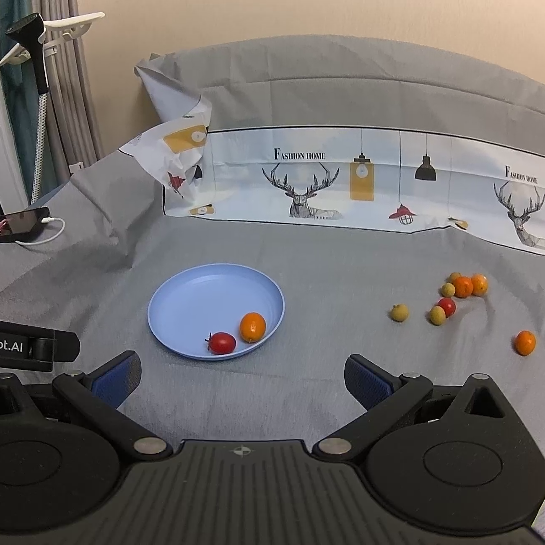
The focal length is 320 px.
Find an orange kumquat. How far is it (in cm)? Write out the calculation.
Location: (253, 327)
Edges: (249, 343), (256, 312)
Apparent size = √((256 - 249)² + (343 - 312)²) = 32 px
Actual size ≈ 4.1 cm
Distance from the camera = focal length × actual size / apparent size = 320 × 4.1 / 32 = 41.0 cm
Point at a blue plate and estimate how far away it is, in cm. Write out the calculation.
Location: (195, 293)
Edges: (147, 312), (284, 312)
Apparent size = 284 - 147 = 137 px
Actual size ≈ 19.3 cm
Distance from the camera = focal length × actual size / apparent size = 320 × 19.3 / 137 = 45.1 cm
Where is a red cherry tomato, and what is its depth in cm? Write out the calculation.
Location: (222, 342)
Edges: (207, 343), (236, 343)
Apparent size = 236 - 207 = 29 px
Actual size ≈ 3.6 cm
Distance from the camera = focal length × actual size / apparent size = 320 × 3.6 / 29 = 39.7 cm
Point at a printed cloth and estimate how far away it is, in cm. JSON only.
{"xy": [372, 180], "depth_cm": 68.5}
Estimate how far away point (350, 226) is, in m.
0.64
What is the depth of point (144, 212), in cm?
58.9
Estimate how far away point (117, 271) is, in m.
0.53
